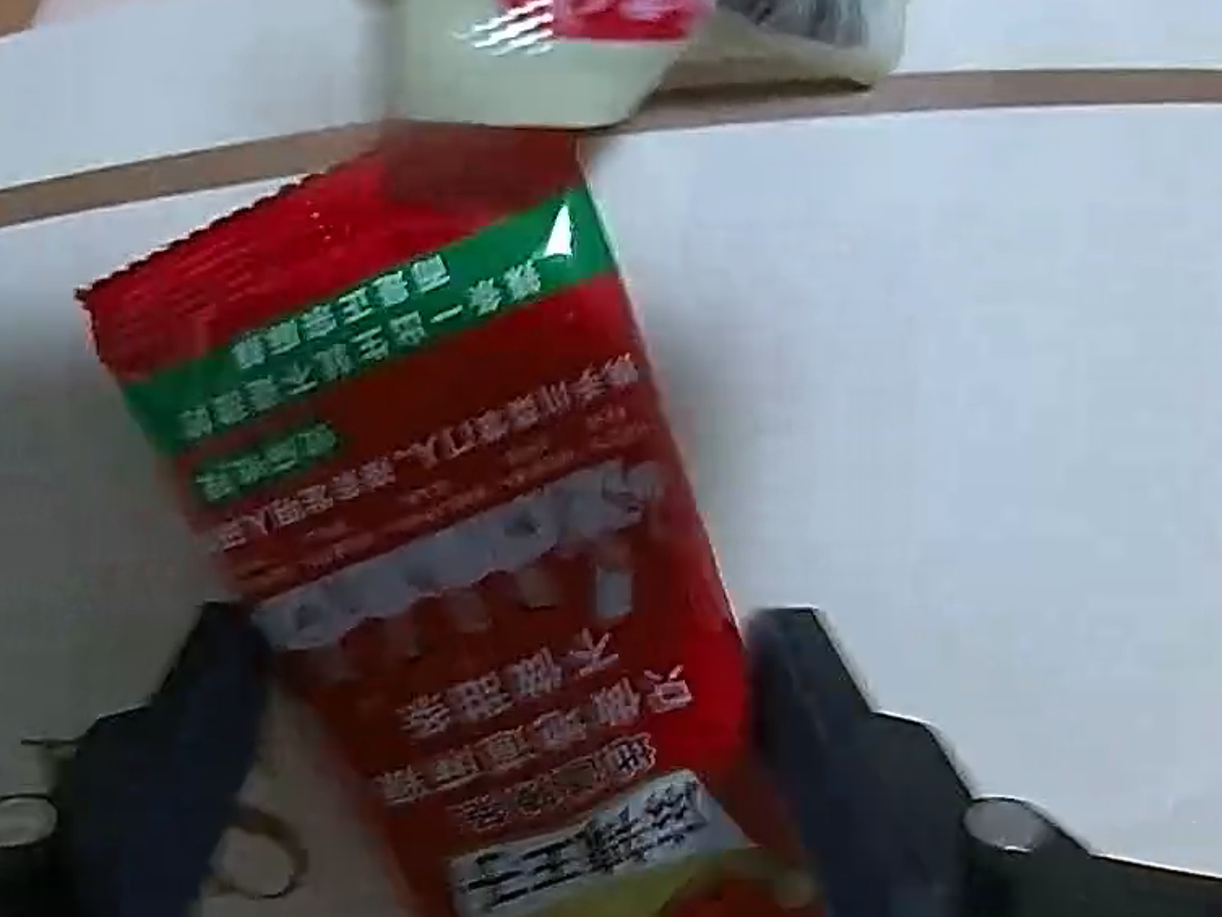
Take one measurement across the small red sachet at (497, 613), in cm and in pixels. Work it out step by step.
True span ~ 4.7 cm
Edges: (312, 706), (696, 514)
Apparent span = sqrt((696 - 312)**2 + (706 - 514)**2) = 429 px
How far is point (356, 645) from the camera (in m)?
0.105
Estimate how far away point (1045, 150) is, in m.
0.108
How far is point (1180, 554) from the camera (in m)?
0.117
